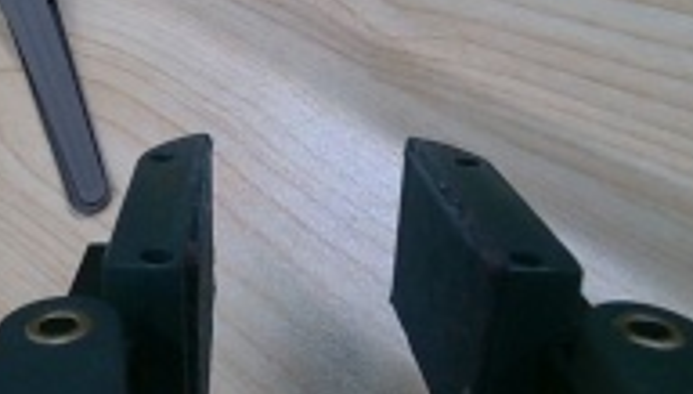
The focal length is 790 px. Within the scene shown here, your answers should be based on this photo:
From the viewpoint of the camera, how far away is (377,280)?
13.0 cm

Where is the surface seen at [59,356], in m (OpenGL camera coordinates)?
(-0.024, -0.013, -0.063)

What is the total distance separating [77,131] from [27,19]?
0.03m

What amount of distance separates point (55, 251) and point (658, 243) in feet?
0.33

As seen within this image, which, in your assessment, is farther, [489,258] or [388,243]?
[388,243]

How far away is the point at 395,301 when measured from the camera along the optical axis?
0.400 feet

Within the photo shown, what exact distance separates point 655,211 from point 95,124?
0.339ft

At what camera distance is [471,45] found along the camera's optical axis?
15.7 centimetres

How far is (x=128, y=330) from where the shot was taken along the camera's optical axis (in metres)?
0.07

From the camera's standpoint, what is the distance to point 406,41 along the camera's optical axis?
159mm

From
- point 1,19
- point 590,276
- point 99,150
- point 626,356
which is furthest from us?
point 1,19

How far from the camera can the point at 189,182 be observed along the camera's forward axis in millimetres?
86

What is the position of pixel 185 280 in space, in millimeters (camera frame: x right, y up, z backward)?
(-15, -8, -73)

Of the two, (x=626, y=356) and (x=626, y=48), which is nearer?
(x=626, y=356)

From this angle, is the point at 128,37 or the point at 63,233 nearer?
the point at 63,233

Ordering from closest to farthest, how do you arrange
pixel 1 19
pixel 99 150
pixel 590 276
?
1. pixel 590 276
2. pixel 99 150
3. pixel 1 19

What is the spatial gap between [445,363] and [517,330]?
12mm

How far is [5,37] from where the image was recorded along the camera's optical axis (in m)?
0.17

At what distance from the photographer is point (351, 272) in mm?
131

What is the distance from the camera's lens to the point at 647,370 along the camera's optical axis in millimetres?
68

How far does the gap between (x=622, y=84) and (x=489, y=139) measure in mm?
27

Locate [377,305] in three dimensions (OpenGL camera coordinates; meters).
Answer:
(0.004, -0.017, -0.127)
